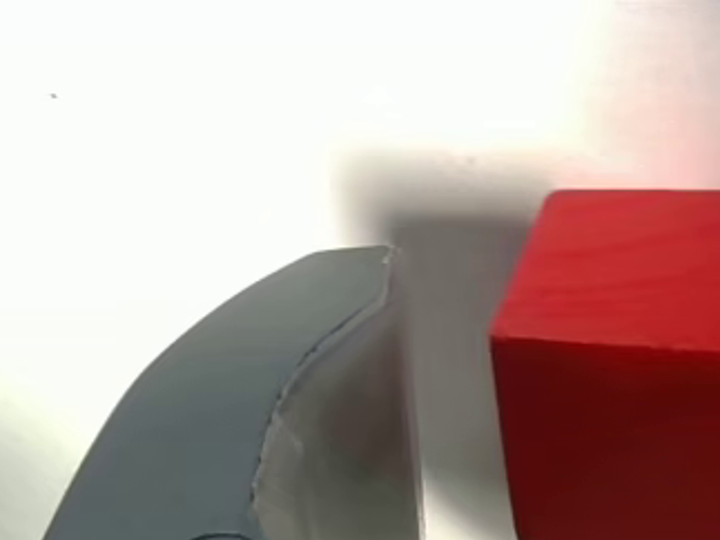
the small red cube at pixel (667, 380) camera distance - 10.1cm.
estimated depth of point (605, 460) - 11.0cm.
camera distance point (65, 344) minus point (304, 94) - 6.1cm.
camera-nearest of point (326, 195) and point (7, 398) - Point (326, 195).
camera range to point (560, 288) - 11.3cm.
point (672, 39) observed depth - 11.9cm.
